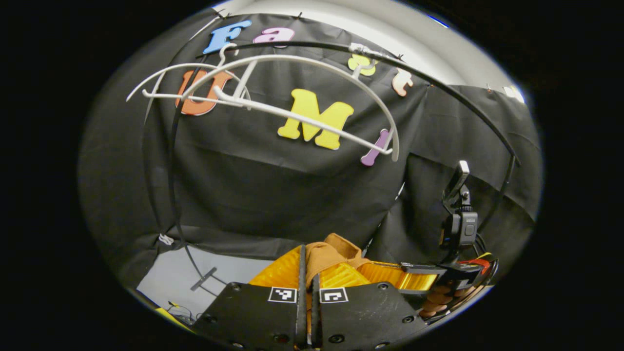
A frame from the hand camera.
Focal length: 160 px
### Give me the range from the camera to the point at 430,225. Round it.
Approx. 63 centimeters.

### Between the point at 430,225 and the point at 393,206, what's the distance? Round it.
Approx. 33 centimeters.

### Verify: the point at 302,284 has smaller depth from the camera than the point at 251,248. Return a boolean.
True

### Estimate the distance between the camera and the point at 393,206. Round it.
Approx. 94 centimeters.

